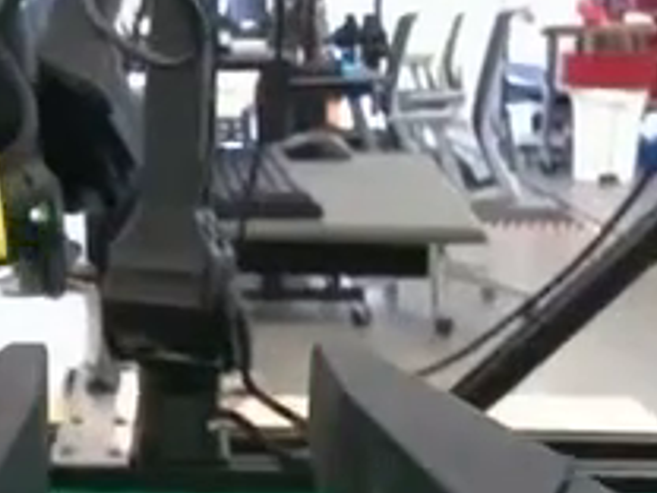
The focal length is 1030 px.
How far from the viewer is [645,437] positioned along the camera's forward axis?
0.752 meters

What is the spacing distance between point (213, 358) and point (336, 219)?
1.875 ft

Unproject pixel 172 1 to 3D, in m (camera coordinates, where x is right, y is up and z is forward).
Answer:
(-0.093, 0.146, 0.603)

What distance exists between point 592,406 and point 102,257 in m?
0.404

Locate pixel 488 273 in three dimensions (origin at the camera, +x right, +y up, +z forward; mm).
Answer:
(565, -97, 4011)

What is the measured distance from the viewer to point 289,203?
122.1 centimetres

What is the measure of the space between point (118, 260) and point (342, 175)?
89.0 centimetres

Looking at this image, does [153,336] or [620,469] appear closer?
[153,336]

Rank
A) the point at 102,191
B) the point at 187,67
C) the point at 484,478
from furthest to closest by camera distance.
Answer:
the point at 187,67, the point at 102,191, the point at 484,478

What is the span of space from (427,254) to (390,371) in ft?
3.688

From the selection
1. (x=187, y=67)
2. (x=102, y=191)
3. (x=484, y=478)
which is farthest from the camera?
(x=187, y=67)

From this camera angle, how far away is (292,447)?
0.693 metres

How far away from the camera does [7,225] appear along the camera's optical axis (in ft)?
1.231

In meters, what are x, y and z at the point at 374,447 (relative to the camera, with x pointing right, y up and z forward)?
(0.004, -0.017, 0.092)

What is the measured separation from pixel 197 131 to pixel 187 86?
2.8cm

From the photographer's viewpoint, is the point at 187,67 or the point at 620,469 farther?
the point at 620,469

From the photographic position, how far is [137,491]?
0.652 metres

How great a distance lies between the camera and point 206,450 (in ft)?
2.197

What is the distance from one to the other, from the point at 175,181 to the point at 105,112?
18.3cm

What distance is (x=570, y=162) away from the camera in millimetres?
5351

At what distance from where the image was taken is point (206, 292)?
63.4 cm

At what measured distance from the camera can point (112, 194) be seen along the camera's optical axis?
0.473 m
